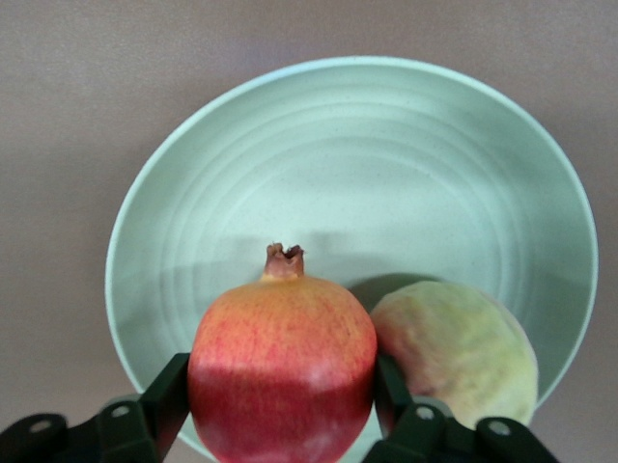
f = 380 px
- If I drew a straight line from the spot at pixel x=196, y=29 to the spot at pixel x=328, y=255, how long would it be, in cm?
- 11.8cm
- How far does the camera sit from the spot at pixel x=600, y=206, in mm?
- 188mm
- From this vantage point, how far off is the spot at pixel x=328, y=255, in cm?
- 18.8cm
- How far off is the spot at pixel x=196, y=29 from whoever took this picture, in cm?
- 15.8cm
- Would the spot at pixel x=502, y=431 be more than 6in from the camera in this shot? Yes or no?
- No
